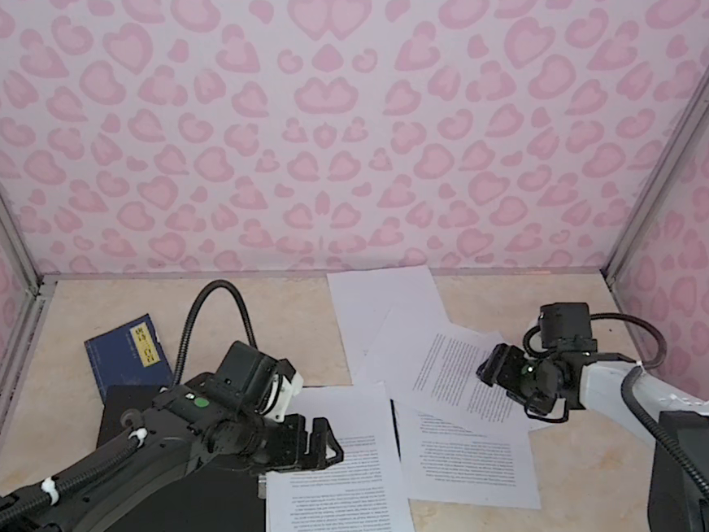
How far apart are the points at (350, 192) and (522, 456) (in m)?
0.55
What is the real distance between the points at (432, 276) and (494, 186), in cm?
21.2
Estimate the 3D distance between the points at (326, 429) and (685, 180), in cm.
79.4
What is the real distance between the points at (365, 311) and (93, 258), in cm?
56.1
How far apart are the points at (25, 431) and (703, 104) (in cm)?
122.0
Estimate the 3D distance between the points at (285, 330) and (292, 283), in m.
0.12
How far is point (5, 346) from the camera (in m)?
1.19
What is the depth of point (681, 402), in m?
0.58
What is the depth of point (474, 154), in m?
1.06
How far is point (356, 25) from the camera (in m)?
0.91
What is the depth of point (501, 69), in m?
0.95
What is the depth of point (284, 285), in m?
1.22
